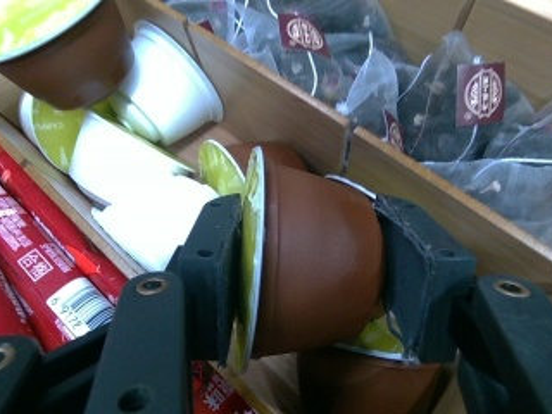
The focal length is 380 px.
> Which of the coffee capsule at (316,259) and the spot at pixel (240,173) is at the front, depth-wise?
The coffee capsule at (316,259)
> distance from the spot at pixel (459,140) to the coffee capsule at (316,259)?
3.5 in
> How much extra distance from the camera does the spot at pixel (183,114) have compared with the wooden tea box at (506,247)?
2.4 in
> What is the distance between the wooden tea box at (506,247) and the spot at pixel (240,173), measured point to point?
2.9 in
> So how far away from us is the spot at pixel (459,140) in this picture?
5.4 in
